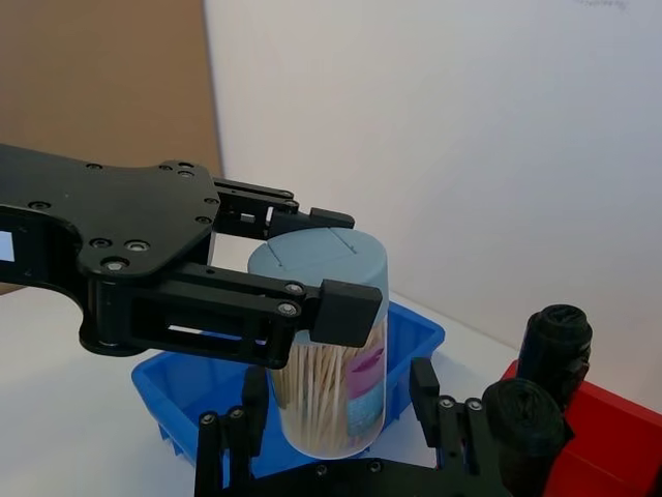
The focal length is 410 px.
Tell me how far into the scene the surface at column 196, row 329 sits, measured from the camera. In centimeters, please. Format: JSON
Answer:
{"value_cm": 11.3}
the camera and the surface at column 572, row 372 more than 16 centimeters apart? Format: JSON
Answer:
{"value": true}
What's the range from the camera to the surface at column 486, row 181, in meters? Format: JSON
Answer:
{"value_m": 0.440}
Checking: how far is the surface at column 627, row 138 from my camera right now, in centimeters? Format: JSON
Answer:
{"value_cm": 33.9}
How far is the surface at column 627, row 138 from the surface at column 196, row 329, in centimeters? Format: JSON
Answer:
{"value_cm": 38.4}
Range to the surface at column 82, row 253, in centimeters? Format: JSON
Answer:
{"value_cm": 10.9}
